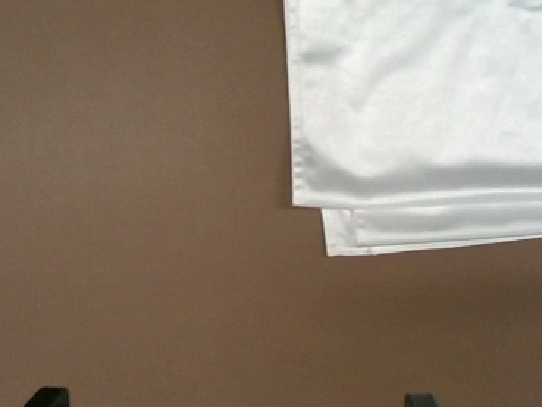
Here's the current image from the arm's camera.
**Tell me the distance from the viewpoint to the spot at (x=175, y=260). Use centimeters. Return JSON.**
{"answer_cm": 59.6}

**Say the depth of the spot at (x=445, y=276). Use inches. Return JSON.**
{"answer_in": 23.2}

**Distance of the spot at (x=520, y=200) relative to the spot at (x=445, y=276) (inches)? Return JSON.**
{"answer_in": 4.3}

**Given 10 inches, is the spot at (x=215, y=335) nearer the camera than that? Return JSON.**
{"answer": false}

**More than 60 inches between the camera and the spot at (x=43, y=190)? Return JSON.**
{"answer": false}

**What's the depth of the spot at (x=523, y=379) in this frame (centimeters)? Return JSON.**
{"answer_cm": 59.2}

